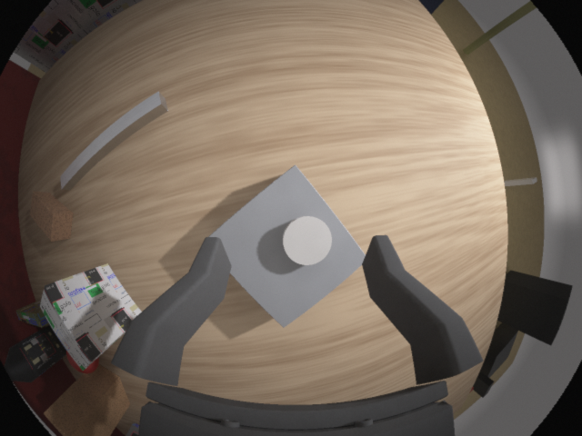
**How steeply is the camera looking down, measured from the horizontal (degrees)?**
84

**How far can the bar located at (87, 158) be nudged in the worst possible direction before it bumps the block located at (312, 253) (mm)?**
127

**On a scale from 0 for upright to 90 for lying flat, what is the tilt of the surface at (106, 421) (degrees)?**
0

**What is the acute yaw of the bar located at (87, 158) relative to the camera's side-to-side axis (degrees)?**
24

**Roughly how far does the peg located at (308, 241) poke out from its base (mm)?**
8

